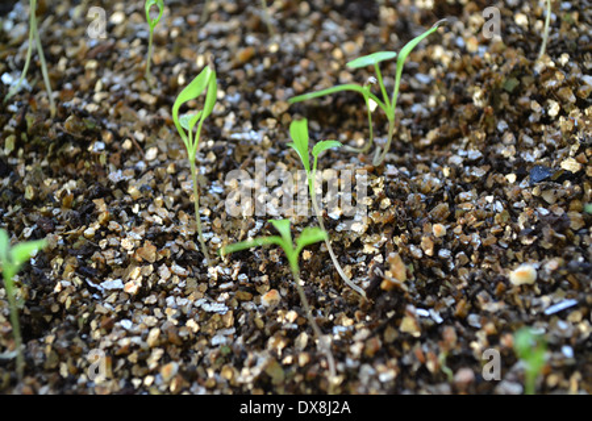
the thin green stem seen at x=317, y=332 to the green seedling leaf seen at x=190, y=96 dist (inches) = 2
the green seedling leaf seen at x=190, y=96 depth (inches) = 6
distance camera to the thin green stem seen at x=317, y=332 (inches) = 6
farther from camera (the surface at x=475, y=3 vs the surface at x=274, y=301) = surface at x=475, y=3
